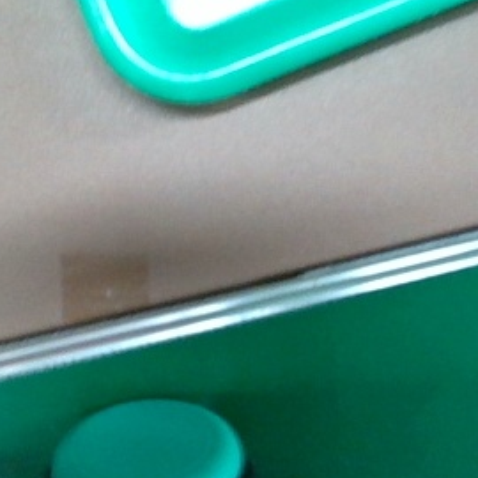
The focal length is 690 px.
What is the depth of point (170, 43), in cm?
20.1
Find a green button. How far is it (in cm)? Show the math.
Pixel: (146, 464)
Edge pixels: (53, 465), (243, 465)
Apparent size = 243 − 53 = 190 px
True size ≈ 3.9 cm
Distance = focal length × true size ÷ apparent size = 690 × 3.9 ÷ 190 = 14.2 cm
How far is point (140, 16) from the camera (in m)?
0.20
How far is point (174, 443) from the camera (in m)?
0.14
